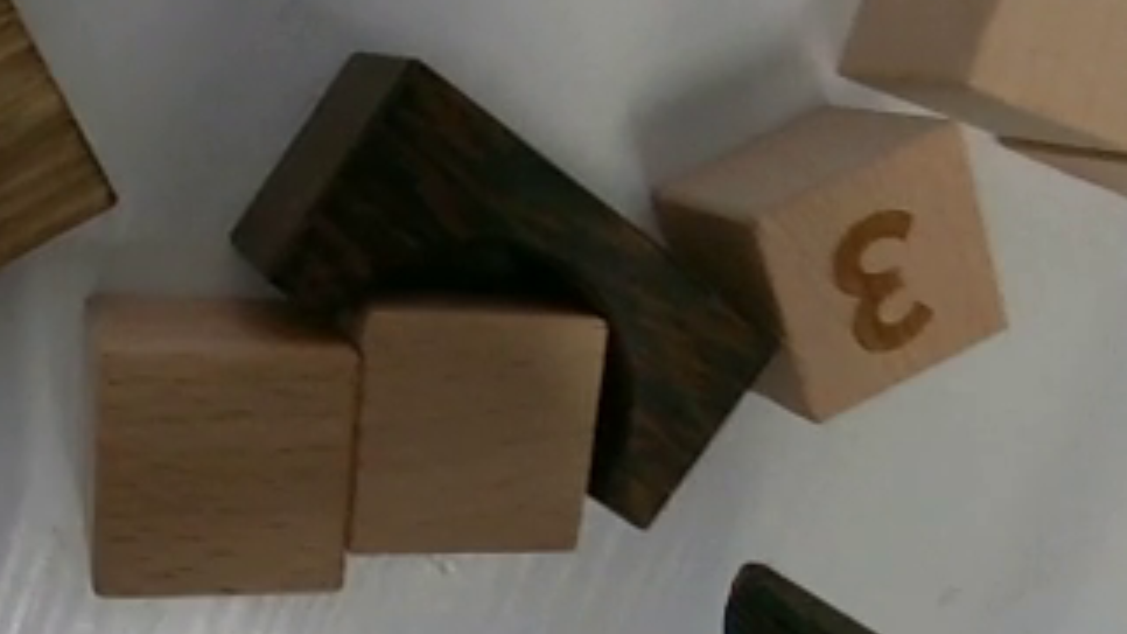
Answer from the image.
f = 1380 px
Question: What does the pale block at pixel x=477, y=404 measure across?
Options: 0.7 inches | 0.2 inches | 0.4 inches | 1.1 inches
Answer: 1.1 inches

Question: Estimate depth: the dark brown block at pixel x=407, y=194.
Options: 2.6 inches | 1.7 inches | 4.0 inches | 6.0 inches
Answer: 6.0 inches

